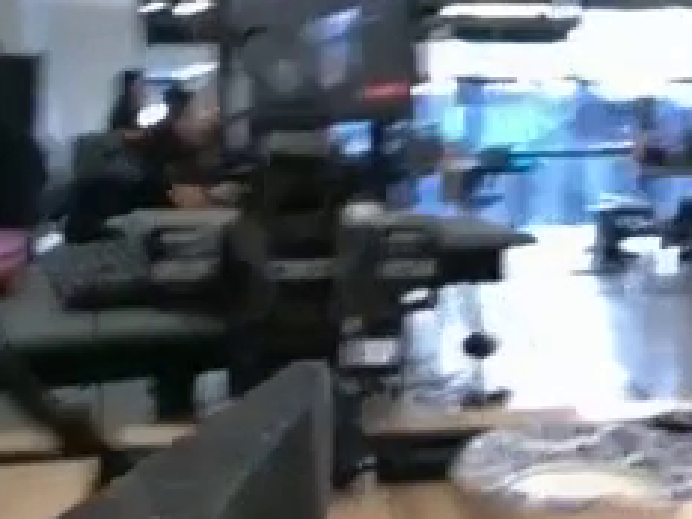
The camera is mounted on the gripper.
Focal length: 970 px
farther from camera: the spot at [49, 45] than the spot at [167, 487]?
Yes
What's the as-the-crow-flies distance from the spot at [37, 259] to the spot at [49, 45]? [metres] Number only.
4.05
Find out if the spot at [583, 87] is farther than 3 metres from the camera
Yes
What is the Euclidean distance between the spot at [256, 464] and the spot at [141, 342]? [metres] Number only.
1.02
